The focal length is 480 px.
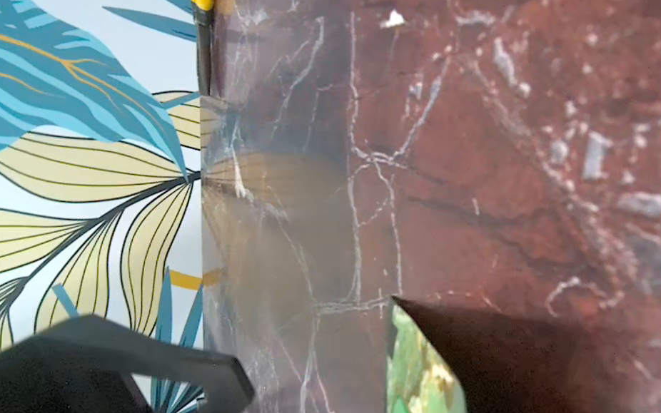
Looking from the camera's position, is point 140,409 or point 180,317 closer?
point 140,409

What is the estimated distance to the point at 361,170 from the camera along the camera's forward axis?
0.167m

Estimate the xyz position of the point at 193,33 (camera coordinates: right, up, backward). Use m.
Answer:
(-0.153, 0.190, -0.650)

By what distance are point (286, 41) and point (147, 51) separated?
43.1 cm

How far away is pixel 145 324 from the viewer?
639 millimetres

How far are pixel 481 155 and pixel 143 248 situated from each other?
59.1cm

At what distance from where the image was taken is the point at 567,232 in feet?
0.259

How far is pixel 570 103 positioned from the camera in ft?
0.262

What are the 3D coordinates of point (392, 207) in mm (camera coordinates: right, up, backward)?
(19, -1, -145)

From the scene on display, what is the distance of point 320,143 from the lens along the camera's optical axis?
20.7cm

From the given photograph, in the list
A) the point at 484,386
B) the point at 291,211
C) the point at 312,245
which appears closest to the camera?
the point at 484,386

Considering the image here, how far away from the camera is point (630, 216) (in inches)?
2.63

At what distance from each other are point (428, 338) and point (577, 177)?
0.203ft

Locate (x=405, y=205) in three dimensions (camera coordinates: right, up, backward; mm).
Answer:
(22, 0, -137)

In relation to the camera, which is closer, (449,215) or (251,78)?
(449,215)

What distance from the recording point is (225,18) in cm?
42.0

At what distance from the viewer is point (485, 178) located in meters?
0.102

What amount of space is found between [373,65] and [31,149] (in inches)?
21.48

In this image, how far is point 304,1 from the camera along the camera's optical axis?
228 millimetres

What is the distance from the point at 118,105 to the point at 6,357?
48.7 cm

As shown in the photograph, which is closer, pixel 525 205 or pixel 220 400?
pixel 525 205

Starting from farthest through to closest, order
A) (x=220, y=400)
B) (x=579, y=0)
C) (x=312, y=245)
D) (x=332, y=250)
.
(x=312, y=245) > (x=332, y=250) > (x=220, y=400) > (x=579, y=0)
